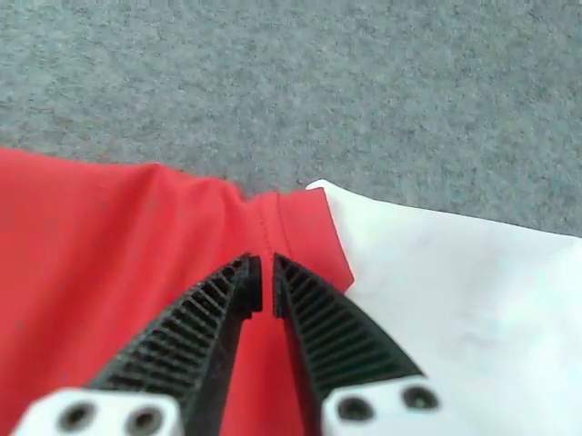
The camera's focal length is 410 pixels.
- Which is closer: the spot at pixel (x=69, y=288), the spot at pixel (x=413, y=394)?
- The spot at pixel (x=413, y=394).
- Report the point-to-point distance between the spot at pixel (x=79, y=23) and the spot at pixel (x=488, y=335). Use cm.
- 25.2 cm.
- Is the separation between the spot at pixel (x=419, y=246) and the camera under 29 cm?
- Yes.
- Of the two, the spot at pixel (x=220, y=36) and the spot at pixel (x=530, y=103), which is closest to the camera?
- The spot at pixel (x=220, y=36).
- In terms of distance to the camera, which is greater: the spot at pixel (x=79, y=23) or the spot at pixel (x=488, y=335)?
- The spot at pixel (x=79, y=23).
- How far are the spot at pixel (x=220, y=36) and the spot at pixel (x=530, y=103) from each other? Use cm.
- 20.2 cm.
